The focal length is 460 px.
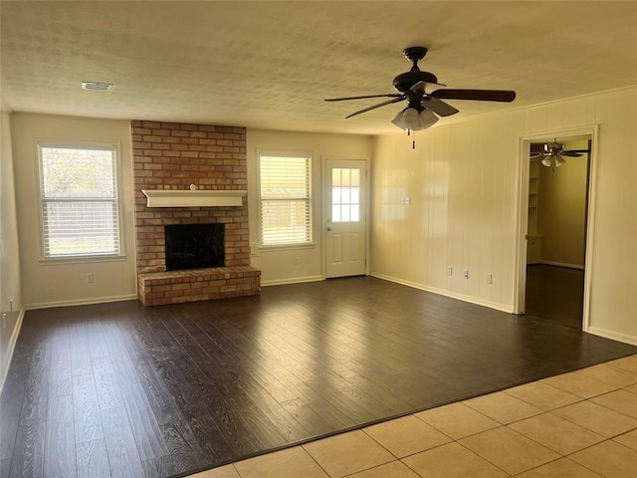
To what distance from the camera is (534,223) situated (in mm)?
8859

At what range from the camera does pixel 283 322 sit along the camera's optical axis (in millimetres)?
4980

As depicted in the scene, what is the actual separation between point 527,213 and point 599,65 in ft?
6.80

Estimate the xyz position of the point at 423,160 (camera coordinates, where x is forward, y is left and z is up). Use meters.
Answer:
(6.62, -1.51, 1.12)

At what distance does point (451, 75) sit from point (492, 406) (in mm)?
2472

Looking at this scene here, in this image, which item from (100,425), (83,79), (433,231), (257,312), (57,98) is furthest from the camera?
(433,231)

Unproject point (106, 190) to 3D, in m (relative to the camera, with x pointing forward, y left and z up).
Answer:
(5.86, 2.69, 0.61)

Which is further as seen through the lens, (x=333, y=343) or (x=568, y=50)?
(x=333, y=343)

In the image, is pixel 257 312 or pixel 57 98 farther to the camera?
pixel 257 312

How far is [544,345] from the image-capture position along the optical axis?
13.7 feet

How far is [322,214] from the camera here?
7.38 m

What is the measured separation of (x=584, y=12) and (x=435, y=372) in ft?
8.31

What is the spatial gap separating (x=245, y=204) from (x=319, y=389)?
401 cm

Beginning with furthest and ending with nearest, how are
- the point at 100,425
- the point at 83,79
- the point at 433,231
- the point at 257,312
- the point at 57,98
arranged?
the point at 433,231 → the point at 257,312 → the point at 57,98 → the point at 83,79 → the point at 100,425

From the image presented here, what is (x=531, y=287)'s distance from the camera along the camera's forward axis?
6852 mm

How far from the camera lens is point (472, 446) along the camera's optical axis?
2504mm

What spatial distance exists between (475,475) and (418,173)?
196 inches

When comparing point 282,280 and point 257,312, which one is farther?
point 282,280

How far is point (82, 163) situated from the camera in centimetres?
572

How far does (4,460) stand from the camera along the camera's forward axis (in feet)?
7.78

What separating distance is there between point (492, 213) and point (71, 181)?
5.15 m

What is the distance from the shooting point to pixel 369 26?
2.62m

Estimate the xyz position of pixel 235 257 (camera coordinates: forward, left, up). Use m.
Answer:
(6.69, 1.21, -0.27)
